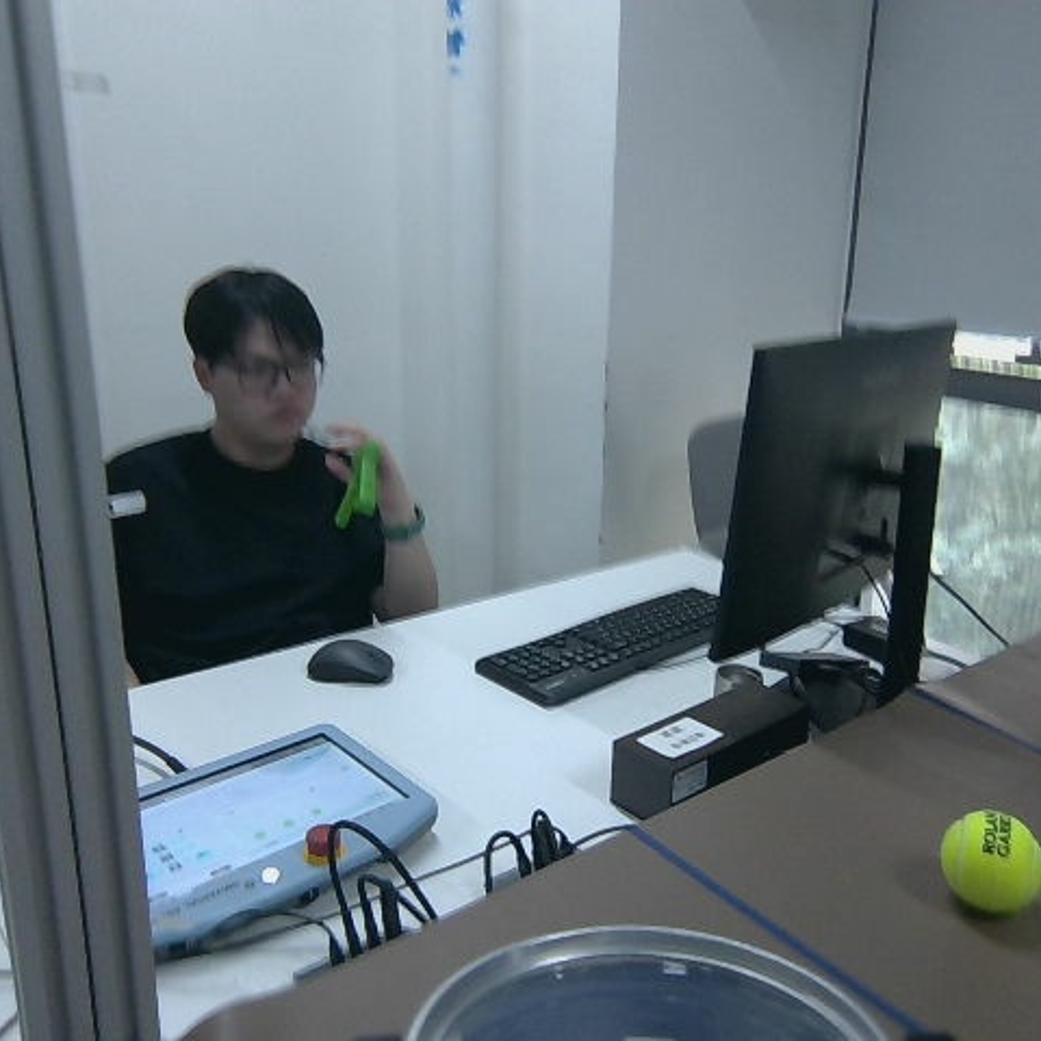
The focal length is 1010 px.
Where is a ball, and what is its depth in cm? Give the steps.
Location: (987, 855)
Edges: (953, 888), (1033, 835)
Span in pixels = √((1033 - 953)² + (888 - 835)²) = 96 px
Physical span ≈ 6.6 cm
Distance from the camera = focal length · physical span / span in pixels = 1010 · 6.6 / 96 = 69.4 cm
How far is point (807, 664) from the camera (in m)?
1.231
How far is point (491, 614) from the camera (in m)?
1.478
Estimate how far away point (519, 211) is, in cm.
249.4
